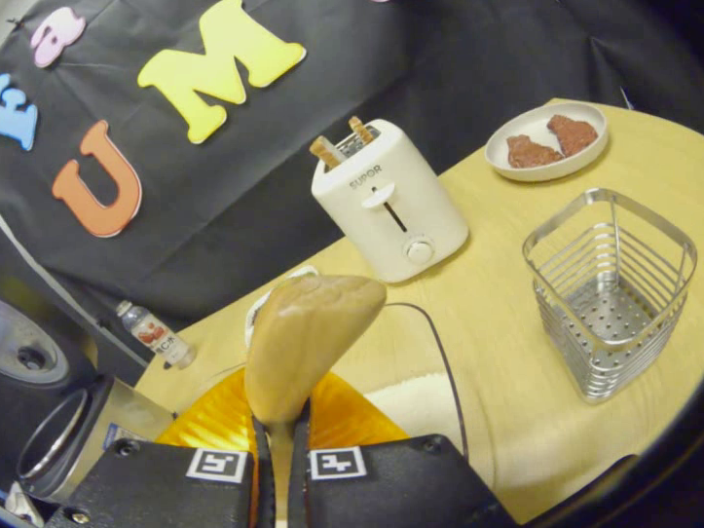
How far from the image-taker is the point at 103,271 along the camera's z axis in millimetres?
647

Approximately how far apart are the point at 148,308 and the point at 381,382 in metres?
0.725

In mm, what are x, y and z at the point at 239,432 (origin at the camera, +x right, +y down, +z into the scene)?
(-32, 62, 83)

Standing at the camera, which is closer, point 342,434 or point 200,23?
point 342,434

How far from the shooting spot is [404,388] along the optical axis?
0.843ft

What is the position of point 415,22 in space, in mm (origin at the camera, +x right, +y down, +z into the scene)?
(180, -553, 464)

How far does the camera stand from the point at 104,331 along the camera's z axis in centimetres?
67.4

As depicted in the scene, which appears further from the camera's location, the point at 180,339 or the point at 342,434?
the point at 180,339

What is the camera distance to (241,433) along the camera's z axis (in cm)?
8.2

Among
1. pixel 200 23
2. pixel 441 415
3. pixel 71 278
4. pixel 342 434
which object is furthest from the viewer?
pixel 71 278

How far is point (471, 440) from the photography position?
17.9cm

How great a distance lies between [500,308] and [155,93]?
82.3cm

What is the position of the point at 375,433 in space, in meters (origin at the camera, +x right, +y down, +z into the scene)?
(0.011, 0.063, 0.089)

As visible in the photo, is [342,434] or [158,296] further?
[158,296]

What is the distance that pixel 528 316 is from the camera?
0.779 ft

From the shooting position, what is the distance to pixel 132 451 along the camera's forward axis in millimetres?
54

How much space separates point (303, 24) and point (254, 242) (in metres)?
0.587

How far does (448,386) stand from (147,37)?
95.9 centimetres

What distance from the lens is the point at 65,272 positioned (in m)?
0.603

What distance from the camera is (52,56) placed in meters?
0.372

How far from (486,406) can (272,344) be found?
0.639 feet

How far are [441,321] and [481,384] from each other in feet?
0.312

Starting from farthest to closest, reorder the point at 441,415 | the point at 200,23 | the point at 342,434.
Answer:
the point at 200,23
the point at 441,415
the point at 342,434
